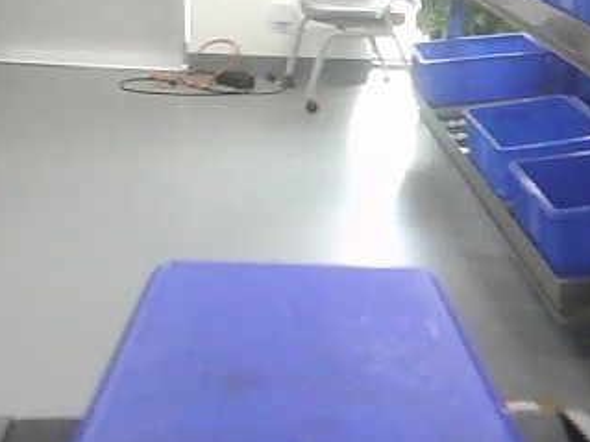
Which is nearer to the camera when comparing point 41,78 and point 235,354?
point 235,354

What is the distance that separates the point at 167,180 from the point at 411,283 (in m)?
3.010

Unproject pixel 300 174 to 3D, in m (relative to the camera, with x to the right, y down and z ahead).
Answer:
(0.019, -0.161, 3.177)

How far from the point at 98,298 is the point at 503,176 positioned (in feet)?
3.506

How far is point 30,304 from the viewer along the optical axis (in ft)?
7.496

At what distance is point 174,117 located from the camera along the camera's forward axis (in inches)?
147.09

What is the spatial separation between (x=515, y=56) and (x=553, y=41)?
1162mm

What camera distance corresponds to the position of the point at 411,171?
3225mm

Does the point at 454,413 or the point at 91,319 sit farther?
the point at 91,319

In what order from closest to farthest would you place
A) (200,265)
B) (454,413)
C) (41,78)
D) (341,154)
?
(454,413), (200,265), (341,154), (41,78)

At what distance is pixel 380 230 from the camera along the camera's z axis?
276.5 centimetres

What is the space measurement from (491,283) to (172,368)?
2430mm

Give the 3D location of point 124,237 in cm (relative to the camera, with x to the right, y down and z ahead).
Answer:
(-49.3, 4.8, 265.1)

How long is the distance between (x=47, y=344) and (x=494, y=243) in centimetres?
131.4

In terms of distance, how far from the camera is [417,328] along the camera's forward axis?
9.7cm

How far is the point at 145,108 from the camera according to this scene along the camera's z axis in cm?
383.2

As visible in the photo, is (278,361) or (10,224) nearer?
(278,361)

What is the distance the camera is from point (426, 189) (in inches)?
120.76

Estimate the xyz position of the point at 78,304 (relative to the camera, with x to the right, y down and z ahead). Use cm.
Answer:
(-54.2, 20.9, 229.4)

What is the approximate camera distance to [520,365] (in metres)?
2.093

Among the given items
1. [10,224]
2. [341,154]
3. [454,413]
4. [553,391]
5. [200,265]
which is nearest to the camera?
[454,413]

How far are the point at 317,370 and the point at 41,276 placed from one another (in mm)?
2429

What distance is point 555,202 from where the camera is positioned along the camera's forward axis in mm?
2245
